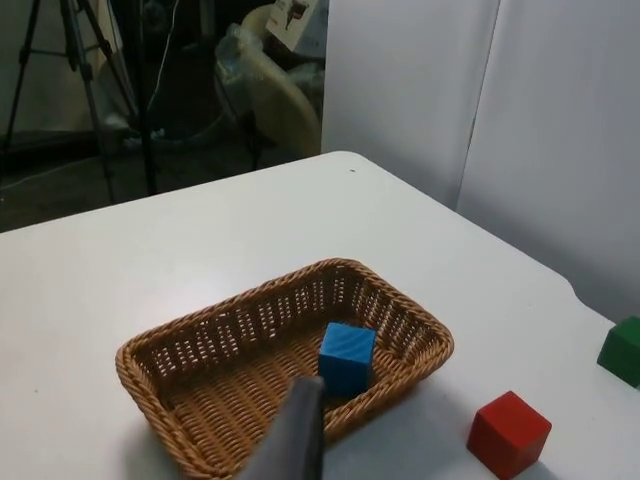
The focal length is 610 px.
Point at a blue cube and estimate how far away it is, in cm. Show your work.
Position in the image: (345, 359)
Edge pixels: (342, 396), (349, 326)
Size in the image = √((349 - 342)² + (396 - 326)²) = 70 px
Actual size ≈ 6.9 cm
Depth = focal length × actual size / size in the image = 610 × 6.9 / 70 = 60.1 cm
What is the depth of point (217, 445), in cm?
55.9
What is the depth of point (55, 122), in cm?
240.7
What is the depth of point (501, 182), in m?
0.942
